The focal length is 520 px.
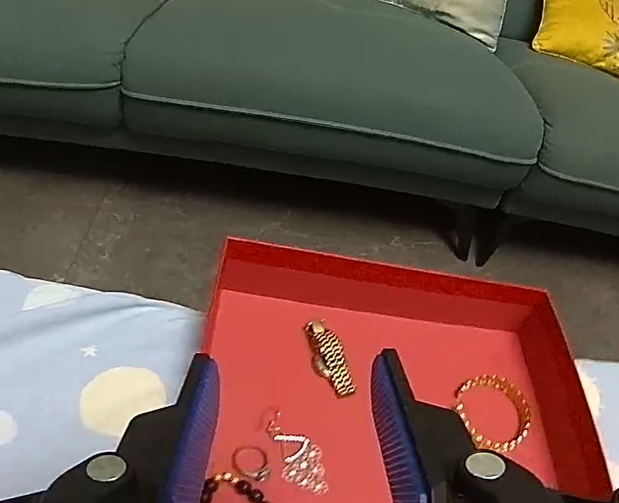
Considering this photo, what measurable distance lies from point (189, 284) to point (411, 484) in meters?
0.844

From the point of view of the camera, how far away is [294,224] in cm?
106.9

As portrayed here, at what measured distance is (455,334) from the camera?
0.382 metres

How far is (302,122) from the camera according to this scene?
77.9 centimetres

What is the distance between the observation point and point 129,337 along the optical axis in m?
0.320

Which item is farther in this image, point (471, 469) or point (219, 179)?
point (219, 179)

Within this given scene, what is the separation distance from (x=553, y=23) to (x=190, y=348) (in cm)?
116.4

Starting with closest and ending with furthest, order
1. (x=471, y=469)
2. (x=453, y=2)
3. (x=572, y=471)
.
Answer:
(x=471, y=469) < (x=572, y=471) < (x=453, y=2)

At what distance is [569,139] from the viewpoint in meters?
0.835

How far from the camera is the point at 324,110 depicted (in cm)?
77.3

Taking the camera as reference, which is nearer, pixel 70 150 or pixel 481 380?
pixel 481 380

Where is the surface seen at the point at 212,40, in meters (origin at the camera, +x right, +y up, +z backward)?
(-0.153, 0.335, -0.771)

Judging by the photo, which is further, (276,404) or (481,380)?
(481,380)

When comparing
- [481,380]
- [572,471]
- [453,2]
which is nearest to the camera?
[572,471]

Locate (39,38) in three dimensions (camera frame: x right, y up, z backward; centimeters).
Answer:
(-43.6, 34.5, -71.0)

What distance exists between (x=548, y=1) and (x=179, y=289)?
3.550 feet

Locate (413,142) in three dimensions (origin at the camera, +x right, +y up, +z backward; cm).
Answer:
(16.7, 17.2, -80.6)

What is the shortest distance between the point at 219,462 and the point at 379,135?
0.625 m

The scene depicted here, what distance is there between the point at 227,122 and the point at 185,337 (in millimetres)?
516

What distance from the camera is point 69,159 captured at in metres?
1.074

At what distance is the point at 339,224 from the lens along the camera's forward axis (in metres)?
1.098

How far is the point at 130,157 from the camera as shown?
3.688ft

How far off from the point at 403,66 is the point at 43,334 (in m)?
0.719
